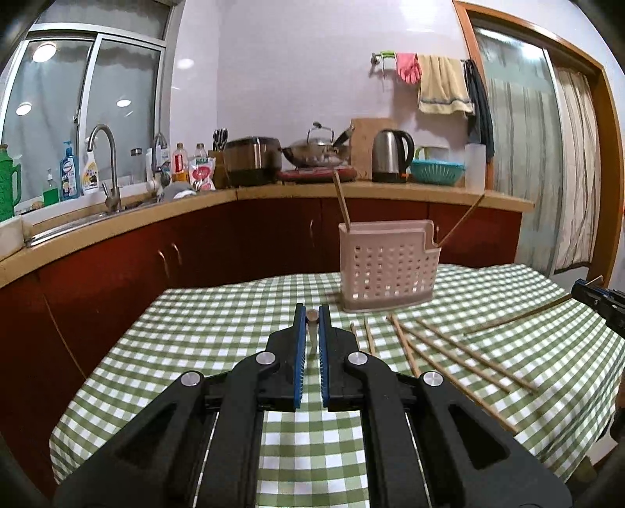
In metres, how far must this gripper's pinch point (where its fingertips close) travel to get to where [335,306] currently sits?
0.316

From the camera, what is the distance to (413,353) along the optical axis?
30.0 cm

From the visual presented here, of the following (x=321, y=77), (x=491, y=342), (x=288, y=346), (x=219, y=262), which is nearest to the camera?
(x=288, y=346)

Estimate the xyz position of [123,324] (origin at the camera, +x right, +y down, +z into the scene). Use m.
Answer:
(-0.490, 0.186, 0.460)

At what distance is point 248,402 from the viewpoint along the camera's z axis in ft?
0.175

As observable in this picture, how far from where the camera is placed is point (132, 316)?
1.611 feet

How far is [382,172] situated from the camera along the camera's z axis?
36.27 inches

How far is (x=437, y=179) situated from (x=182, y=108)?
1510 mm

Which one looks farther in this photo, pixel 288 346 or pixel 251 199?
pixel 251 199

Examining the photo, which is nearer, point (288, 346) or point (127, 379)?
point (288, 346)

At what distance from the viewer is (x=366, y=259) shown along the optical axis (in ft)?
1.255

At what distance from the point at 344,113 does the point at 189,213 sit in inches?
40.17

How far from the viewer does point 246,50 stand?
1.223 meters

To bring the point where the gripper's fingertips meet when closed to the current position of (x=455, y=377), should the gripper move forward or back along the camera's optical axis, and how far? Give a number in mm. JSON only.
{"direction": "forward", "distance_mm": 104}

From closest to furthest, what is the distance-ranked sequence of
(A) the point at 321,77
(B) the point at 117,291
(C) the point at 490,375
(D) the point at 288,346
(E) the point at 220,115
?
(D) the point at 288,346 < (C) the point at 490,375 < (B) the point at 117,291 < (A) the point at 321,77 < (E) the point at 220,115

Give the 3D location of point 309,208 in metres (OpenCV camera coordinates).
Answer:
(-0.011, -0.156, 0.850)

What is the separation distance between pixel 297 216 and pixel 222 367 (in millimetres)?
661

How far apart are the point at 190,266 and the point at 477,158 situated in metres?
1.257

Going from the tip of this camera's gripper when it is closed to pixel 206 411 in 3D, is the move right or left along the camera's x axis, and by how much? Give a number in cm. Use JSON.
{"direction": "left", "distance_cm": 3.1}

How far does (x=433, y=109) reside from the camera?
978mm

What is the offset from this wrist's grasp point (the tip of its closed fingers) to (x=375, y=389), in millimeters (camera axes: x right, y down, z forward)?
(18, 4, -71)

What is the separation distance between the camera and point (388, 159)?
0.895m

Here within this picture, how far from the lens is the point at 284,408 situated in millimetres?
61

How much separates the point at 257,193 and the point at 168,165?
0.582 meters

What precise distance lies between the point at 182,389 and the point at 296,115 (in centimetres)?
151.7

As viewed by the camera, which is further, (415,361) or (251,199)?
(251,199)

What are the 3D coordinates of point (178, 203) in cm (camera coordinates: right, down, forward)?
(-40.8, -14.8, 64.0)
